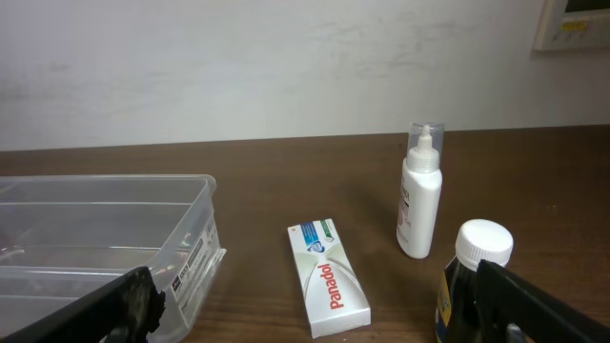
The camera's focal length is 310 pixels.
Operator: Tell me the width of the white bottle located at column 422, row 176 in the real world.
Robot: about 34 mm
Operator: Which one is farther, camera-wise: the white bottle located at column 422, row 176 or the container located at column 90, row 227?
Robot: the container
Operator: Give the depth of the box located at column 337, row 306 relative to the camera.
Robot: about 256 mm
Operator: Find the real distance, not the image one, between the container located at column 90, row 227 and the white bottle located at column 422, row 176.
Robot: about 374 mm
